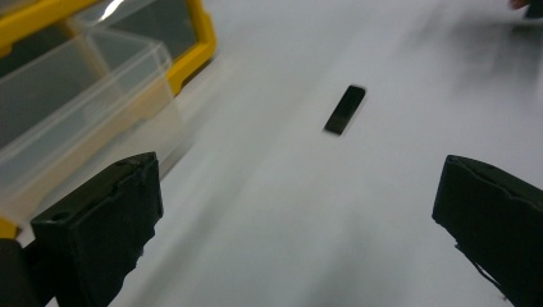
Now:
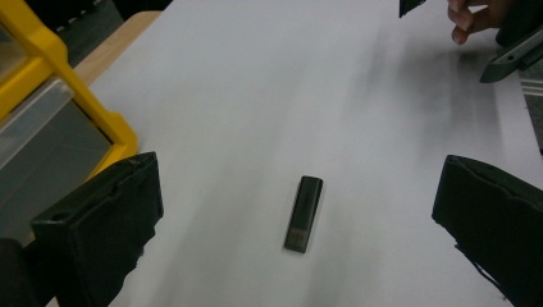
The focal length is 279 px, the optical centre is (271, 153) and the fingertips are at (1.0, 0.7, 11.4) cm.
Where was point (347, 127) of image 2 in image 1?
[393, 63]
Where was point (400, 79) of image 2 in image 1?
[450, 39]
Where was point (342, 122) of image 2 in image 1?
[390, 59]
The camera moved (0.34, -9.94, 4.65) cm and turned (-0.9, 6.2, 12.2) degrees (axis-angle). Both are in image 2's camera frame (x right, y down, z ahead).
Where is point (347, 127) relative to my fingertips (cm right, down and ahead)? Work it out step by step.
Same point in image 1: (393, 63)
Lens distortion: small
Corrected for the turn = (393, 63) rotated by (0.9, -6.2, -12.2) degrees = (338, 42)
Disparity in y = 42 - 127 = -85 px
Pixels from centre = 42 - 153 = -111 px
Depth = (focal length · move down - pixels from centre · move ahead) / disparity = (279 · (-9.94) - (-111) · 4.65) / (-85) = (-2773.26 - (-516.15)) / (-85) = -2257.11 / (-85) = 26.6 cm
Right of the camera = (x - centre x) · depth / focal length = (347 - 271) · 26.6 / 279 = 7.2 cm
Down from the camera = (y - centre y) · depth / focal length = (127 - 153) · 26.6 / 279 = -2.5 cm
From the fingertips = (right, down, depth) - fingertips = (7.2, -2.5, 26.6) - (1.0, 0.7, 11.4) = (6.2, -3.2, 15.2) cm
Between the fingers? no
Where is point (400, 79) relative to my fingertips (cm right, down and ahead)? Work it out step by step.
Same point in image 1: (450, 39)
Lens distortion: small
Corrected for the turn = (450, 39) rotated by (0.9, -6.2, -12.2) degrees = (385, 10)
Disparity in y = 10 - 79 = -69 px
Pixels from centre = 10 - 153 = -143 px
Depth = (focal length · move down - pixels from centre · move ahead) / disparity = (279 · (-9.94) - (-143) · 4.65) / (-69) = (-2773.26 - (-664.95)) / (-69) = -2108.31 / (-69) = 30.6 cm
Right of the camera = (x - centre x) · depth / focal length = (400 - 271) · 30.6 / 279 = 14.1 cm
Down from the camera = (y - centre y) · depth / focal length = (79 - 153) · 30.6 / 279 = -8.1 cm
From the fingertips = (right, down, depth) - fingertips = (14.1, -8.1, 30.6) - (1.0, 0.7, 11.4) = (13.1, -8.8, 19.2) cm
Between the fingers? no
